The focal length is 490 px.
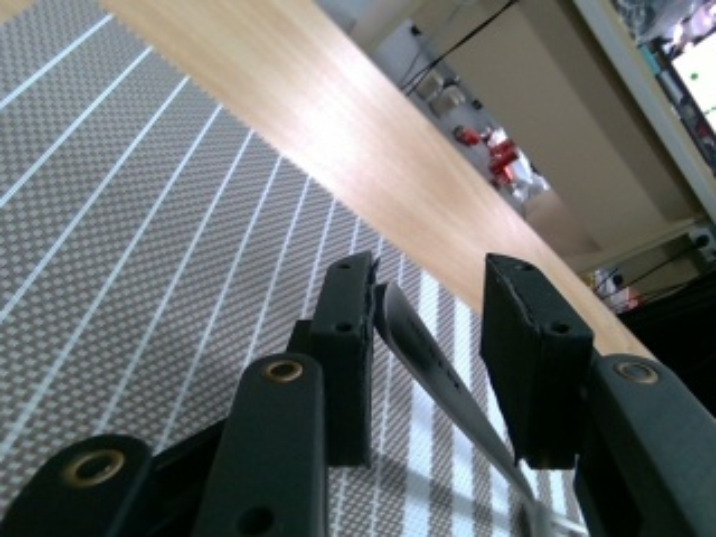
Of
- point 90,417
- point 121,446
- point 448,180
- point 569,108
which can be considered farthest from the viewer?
point 569,108

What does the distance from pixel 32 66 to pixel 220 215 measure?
5.8cm

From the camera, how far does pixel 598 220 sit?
1.716m

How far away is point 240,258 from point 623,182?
172.5cm

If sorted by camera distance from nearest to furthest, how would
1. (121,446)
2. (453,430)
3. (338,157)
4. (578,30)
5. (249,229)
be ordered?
(121,446) → (249,229) → (453,430) → (338,157) → (578,30)

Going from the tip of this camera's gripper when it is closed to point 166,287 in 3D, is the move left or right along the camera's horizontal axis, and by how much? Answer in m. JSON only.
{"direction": "left", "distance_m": 0.064}

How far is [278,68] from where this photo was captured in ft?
0.658

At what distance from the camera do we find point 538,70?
1.368m

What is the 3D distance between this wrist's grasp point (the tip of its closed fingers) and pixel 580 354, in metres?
0.044

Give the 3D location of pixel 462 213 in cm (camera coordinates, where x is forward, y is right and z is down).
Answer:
(26.1, 5.7, -3.0)

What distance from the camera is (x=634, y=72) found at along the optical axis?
4.222ft

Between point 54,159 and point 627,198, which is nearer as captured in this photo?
point 54,159

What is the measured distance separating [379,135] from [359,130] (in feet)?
0.049

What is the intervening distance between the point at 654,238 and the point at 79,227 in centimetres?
192.9

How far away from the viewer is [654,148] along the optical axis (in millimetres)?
1458

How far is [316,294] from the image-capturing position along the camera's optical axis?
0.522ft

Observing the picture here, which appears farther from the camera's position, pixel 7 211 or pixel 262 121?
pixel 262 121

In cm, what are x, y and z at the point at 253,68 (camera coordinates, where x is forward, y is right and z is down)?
(18.9, -4.0, -7.7)

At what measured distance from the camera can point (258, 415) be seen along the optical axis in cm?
6.2

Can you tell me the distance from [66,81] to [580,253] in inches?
79.78

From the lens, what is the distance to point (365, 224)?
0.195 metres

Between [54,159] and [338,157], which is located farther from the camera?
[338,157]

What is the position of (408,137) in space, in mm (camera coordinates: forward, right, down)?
(256, 27, -69)

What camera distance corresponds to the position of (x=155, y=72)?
15.3 centimetres

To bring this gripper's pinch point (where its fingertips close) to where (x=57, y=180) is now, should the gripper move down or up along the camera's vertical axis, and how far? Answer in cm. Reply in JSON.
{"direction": "up", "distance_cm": 2.8}

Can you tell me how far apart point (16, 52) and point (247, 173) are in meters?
0.065

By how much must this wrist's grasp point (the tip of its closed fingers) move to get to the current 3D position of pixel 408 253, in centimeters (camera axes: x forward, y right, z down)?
(9.5, 0.5, -1.4)
